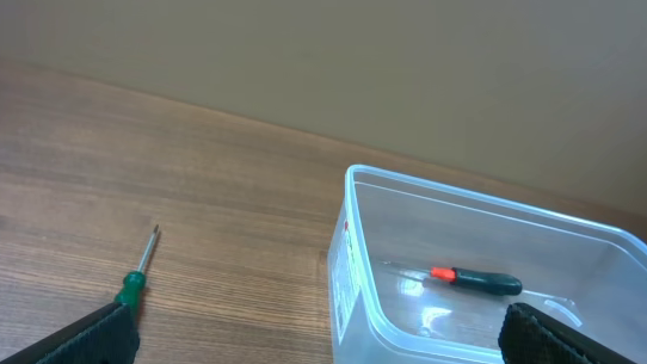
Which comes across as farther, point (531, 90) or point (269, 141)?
point (531, 90)

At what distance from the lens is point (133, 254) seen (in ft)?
1.022

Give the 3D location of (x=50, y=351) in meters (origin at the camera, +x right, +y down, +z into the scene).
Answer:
(-0.048, 0.030, 0.067)

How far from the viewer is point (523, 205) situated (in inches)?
14.55

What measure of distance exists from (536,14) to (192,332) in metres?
0.589

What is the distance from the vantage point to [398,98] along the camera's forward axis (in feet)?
1.978

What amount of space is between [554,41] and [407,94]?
223 mm

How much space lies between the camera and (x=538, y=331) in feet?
0.262

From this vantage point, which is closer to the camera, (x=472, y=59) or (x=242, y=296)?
(x=242, y=296)

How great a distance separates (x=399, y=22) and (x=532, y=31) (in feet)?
0.644

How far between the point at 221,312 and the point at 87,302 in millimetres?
91

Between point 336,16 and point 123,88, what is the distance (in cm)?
32.6

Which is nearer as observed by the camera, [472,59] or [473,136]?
[472,59]

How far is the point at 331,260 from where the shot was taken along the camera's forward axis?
1.161 feet

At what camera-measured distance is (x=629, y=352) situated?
36.0 cm

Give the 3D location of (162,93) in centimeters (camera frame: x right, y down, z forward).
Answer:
(-24.2, -13.3, 58.2)

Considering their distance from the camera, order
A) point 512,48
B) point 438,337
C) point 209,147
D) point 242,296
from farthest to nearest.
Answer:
point 512,48
point 209,147
point 438,337
point 242,296

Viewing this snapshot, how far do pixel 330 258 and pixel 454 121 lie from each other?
1.223 feet

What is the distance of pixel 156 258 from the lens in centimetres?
31.5

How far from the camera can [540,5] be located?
539 mm

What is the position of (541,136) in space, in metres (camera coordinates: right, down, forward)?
(0.364, -0.076, 0.647)

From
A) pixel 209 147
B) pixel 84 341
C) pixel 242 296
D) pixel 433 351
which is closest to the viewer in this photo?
pixel 84 341

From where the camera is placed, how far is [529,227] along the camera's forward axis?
375 millimetres
